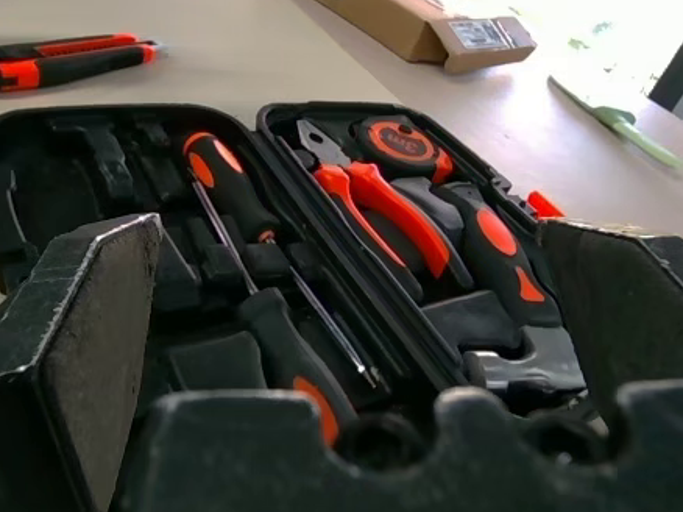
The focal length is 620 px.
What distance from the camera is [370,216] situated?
333 mm

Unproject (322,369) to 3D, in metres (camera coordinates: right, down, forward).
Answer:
(-0.007, 0.043, 0.237)

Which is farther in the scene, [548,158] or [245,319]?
[548,158]

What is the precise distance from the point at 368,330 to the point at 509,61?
0.513m

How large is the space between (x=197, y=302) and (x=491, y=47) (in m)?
0.503

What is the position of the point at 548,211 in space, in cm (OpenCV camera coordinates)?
(12.9, -2.9, 38.8)

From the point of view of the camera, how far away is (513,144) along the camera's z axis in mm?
526

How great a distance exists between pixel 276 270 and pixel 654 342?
0.690 ft

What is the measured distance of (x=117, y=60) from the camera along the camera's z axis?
41.0 cm

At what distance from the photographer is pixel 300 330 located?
260mm

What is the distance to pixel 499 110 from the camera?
584 millimetres

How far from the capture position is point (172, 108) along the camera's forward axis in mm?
323

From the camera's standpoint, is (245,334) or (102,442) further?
(245,334)

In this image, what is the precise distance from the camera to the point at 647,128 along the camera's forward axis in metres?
0.658

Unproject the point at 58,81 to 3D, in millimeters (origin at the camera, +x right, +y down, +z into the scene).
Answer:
(-180, -111, 375)

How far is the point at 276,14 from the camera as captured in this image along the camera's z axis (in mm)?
621

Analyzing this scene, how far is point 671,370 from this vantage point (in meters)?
0.070

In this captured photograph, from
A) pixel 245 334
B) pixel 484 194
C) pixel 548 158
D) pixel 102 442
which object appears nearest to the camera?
pixel 102 442

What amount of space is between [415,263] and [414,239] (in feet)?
0.057

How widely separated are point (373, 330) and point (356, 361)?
0.018 m

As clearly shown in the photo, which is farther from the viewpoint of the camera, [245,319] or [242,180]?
[242,180]

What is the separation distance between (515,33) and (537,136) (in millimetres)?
186

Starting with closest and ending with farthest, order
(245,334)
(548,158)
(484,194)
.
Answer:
(245,334)
(484,194)
(548,158)
